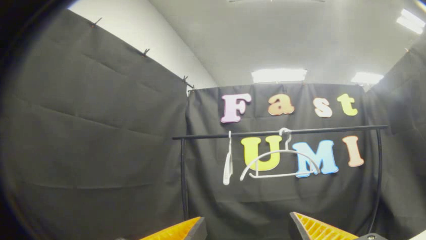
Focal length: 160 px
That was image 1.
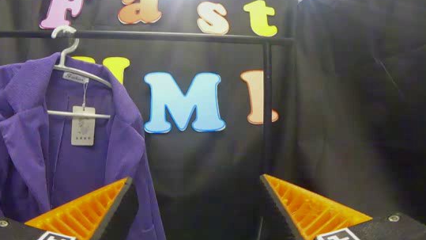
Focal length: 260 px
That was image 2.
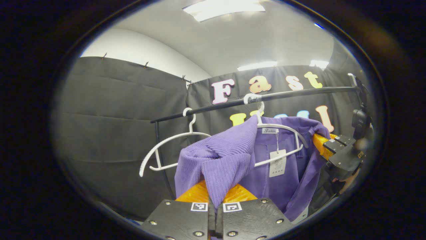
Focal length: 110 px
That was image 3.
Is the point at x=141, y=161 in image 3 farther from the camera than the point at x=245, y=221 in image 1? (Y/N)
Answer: N.
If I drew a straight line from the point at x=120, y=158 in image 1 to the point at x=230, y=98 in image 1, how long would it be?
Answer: Around 115.9 cm.
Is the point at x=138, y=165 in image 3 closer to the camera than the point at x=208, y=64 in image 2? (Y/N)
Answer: Y.
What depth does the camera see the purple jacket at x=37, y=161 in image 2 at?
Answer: Around 35.6 cm.
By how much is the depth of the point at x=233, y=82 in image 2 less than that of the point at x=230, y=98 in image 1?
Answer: 42.1 cm.
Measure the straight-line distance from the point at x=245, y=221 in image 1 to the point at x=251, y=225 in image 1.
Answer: Around 5.2 cm.
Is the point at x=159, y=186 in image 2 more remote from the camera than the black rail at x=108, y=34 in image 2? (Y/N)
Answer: Y.
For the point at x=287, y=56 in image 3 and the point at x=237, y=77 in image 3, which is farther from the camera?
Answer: The point at x=287, y=56 in image 3.
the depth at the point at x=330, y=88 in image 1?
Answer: Around 116.5 cm.
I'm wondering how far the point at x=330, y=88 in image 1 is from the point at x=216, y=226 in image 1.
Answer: Around 167.0 cm.
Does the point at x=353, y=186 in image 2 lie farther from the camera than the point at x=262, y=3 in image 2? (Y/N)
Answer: N.
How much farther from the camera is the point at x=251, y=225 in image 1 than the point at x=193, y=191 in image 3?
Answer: 80.7 cm.
